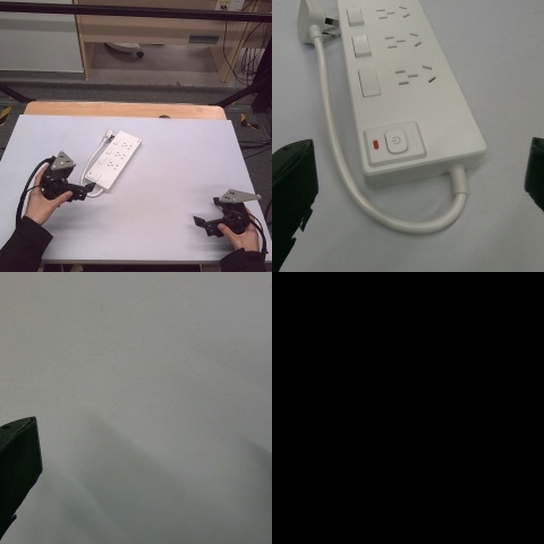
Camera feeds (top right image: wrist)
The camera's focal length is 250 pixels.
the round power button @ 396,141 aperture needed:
0.013 meters.
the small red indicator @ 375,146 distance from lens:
0.162 meters.
